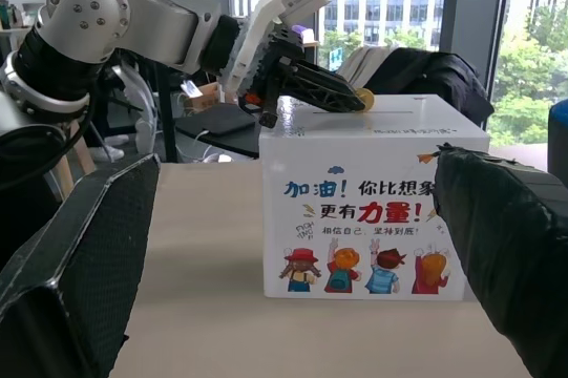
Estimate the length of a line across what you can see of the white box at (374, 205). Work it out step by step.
Physical size ~ 14.9 cm
Opposite edges: (374, 106), (374, 298)
Size in pixels = 298 - 106 = 192 px
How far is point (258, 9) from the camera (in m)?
0.290
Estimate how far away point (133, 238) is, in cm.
8.2
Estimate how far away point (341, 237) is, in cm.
30.6
